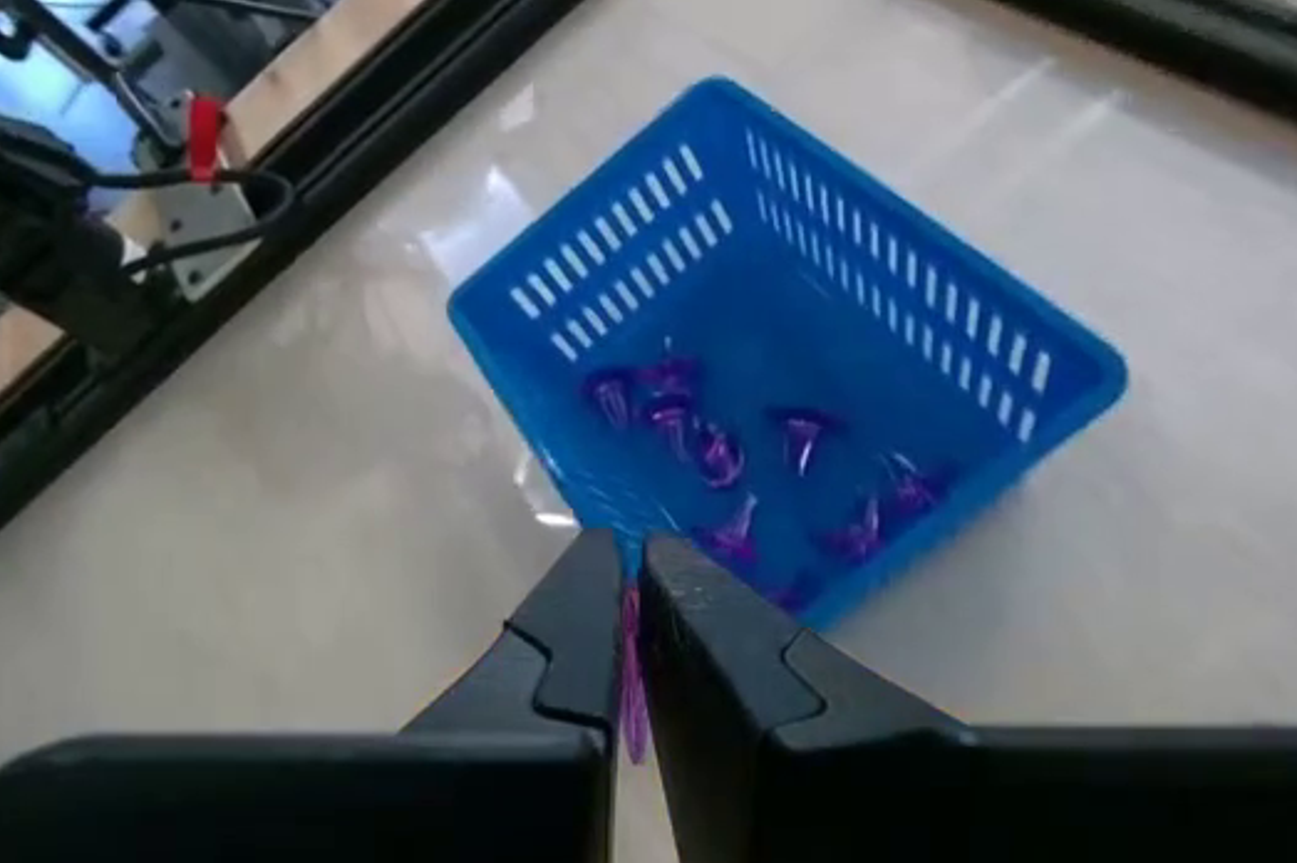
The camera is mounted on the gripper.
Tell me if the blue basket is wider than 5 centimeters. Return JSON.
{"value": true}
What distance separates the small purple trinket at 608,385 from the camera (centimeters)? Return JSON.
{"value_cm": 28.3}
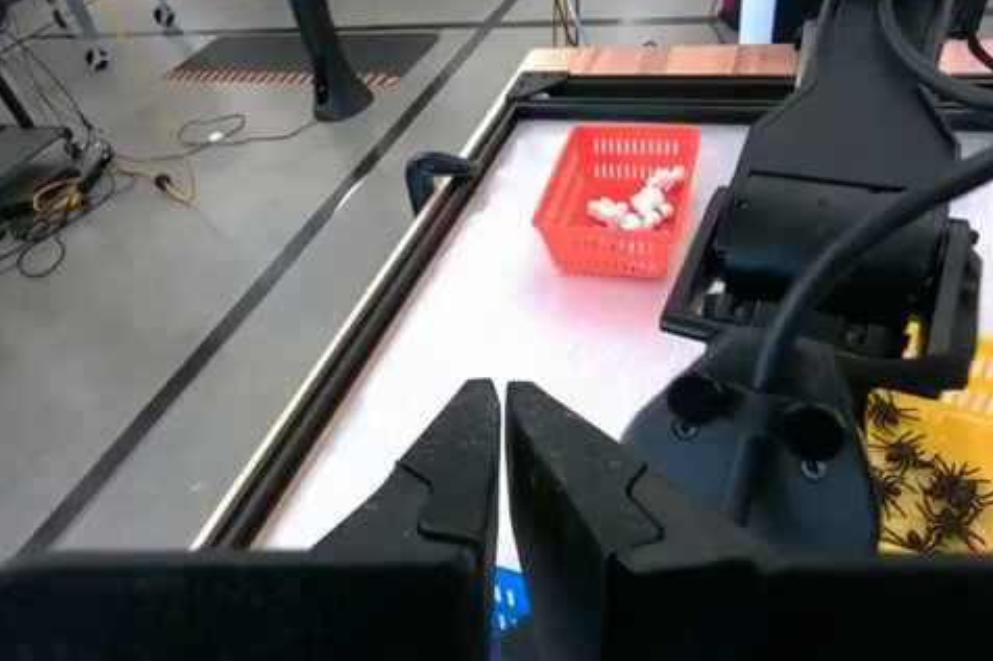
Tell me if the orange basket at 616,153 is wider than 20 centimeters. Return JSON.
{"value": false}
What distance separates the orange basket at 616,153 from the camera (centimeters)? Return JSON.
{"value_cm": 62.1}
